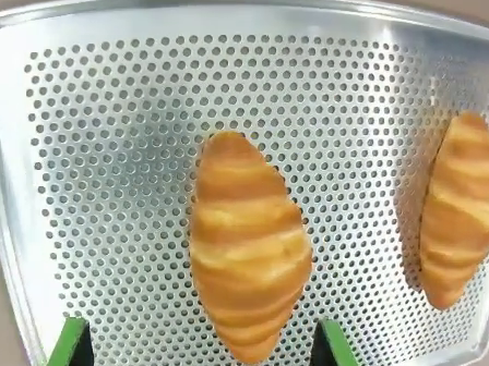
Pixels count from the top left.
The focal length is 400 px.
Prompt: width check, the bread near (250, 247) vs 0.03 m: is it wider
Response: Yes.

Prompt: Where along the depth axis is the perforated metal tray near (103, 94), counting from the camera? Use m.
Response: 0.204

Prompt: distance from the croissant near (464, 214) to the perforated metal tray near (103, 94)? Use m.
Response: 0.231

Prompt: what depth is the croissant near (464, 214) at
Use m.
Response: 0.214

Prompt: Compute the depth of the bread near (250, 247) in camera coordinates. Use m.
Response: 0.195

